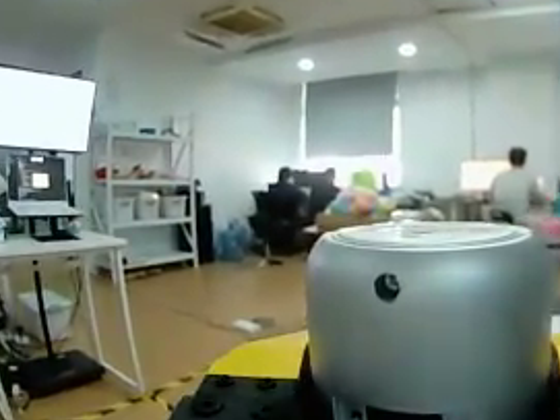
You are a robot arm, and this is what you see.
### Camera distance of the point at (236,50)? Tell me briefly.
Approximately 5.15 m.

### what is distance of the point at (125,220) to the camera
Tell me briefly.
Close to 4.42 m.

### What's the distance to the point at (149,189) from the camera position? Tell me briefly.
4.92 m or so.

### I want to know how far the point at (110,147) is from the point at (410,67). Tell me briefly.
Approximately 3.58 m.

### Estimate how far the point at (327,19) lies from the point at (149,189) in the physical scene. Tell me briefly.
roughly 2.69 m

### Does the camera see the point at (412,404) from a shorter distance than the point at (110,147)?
Yes

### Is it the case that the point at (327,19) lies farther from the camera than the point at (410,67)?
No

